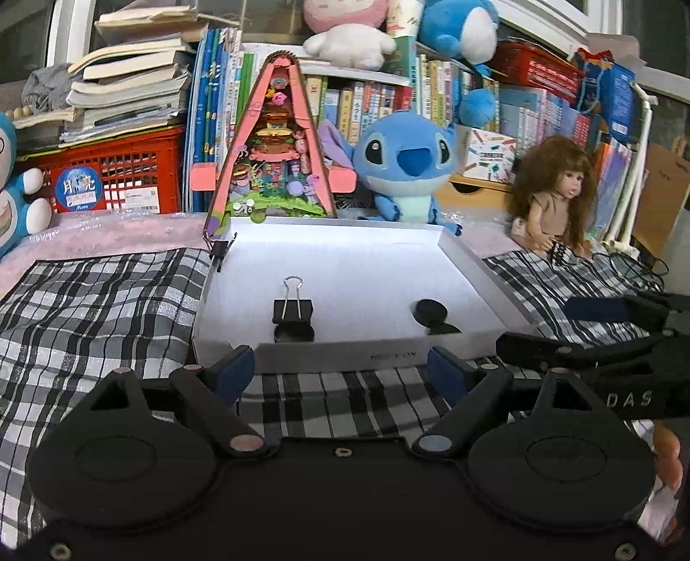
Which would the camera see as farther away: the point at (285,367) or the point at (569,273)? point at (569,273)
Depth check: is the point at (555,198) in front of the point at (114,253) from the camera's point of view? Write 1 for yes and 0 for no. 0
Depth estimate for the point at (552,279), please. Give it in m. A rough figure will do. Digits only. 0.42
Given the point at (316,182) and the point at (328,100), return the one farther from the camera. point at (328,100)
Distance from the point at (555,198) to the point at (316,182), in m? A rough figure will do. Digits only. 0.45
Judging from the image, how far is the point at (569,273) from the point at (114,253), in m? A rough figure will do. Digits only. 0.68
